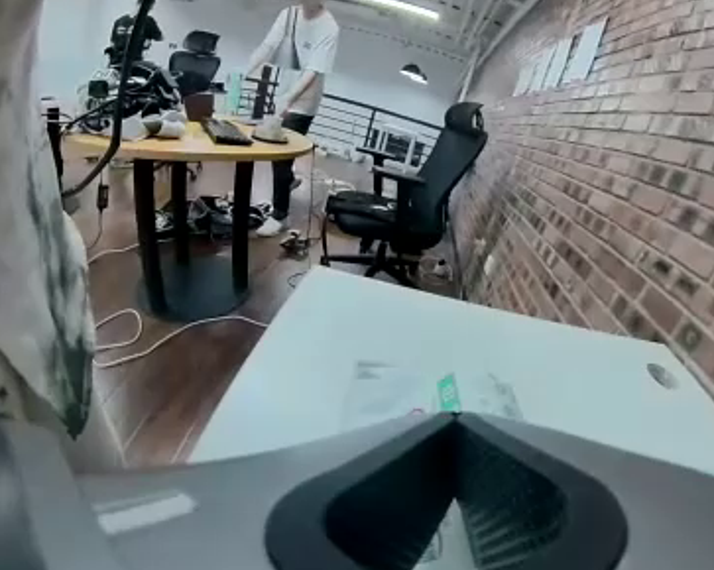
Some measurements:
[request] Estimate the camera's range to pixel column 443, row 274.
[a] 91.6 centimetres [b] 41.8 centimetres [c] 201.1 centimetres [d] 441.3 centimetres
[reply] c
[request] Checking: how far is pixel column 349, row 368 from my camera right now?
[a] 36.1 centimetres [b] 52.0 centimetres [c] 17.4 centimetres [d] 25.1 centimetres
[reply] d
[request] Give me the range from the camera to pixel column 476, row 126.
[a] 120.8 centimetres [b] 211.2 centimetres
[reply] a
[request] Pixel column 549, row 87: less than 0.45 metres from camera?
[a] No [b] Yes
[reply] a
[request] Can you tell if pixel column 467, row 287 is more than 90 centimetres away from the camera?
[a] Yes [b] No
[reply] a
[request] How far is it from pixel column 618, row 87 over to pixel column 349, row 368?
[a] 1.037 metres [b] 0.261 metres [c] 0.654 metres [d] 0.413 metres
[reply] a
